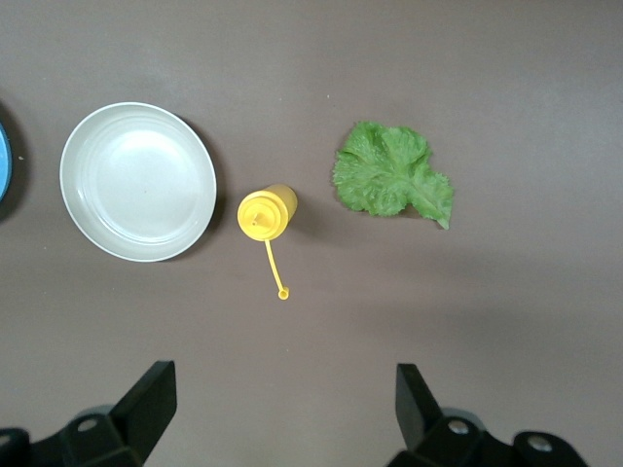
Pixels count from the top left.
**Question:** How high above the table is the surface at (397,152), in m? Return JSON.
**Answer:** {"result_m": 0.021}

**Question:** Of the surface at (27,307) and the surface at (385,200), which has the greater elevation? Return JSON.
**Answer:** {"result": "surface at (385,200)"}

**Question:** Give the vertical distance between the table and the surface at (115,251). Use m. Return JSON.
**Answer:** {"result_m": 0.023}

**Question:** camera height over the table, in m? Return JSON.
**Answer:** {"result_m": 0.486}

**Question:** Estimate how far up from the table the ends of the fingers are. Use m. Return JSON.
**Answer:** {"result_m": 0.338}

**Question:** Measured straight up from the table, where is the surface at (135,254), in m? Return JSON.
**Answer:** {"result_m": 0.021}

